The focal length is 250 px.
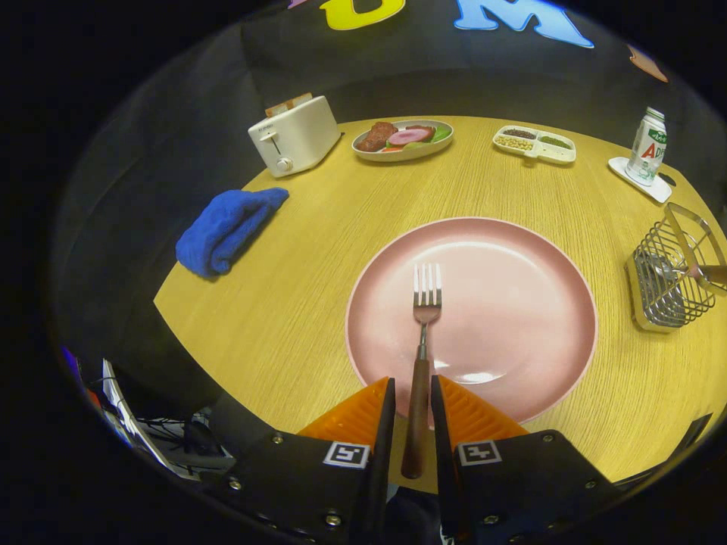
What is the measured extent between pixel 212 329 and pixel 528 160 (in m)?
0.590

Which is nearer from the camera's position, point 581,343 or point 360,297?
point 581,343

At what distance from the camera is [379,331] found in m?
0.210

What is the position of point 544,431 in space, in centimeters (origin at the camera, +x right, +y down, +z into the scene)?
(6.2, 6.7, 5.4)

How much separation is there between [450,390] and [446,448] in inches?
2.05

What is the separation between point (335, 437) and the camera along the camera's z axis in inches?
3.13

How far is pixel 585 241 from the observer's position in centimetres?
19.7

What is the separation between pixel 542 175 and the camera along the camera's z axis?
286 mm

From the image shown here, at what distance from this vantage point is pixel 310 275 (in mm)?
292

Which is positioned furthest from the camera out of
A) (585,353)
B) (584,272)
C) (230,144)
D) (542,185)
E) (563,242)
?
(230,144)

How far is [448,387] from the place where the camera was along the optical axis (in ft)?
0.389

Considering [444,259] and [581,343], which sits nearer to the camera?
[581,343]

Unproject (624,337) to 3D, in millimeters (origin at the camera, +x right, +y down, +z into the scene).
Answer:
(230, 67, 121)

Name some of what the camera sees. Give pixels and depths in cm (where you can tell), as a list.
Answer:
- blue cloth (228,227): 33.1 cm
- pink plate (531,303): 17.6 cm
- brown handle (720,275)
- round wooden table (288,303): 27.7 cm
- white toaster (294,135): 39.6 cm
- coaster (658,190)

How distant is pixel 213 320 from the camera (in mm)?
308

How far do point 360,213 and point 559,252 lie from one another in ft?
0.832

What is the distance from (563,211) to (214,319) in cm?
50.4

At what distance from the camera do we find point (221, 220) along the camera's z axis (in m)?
0.326
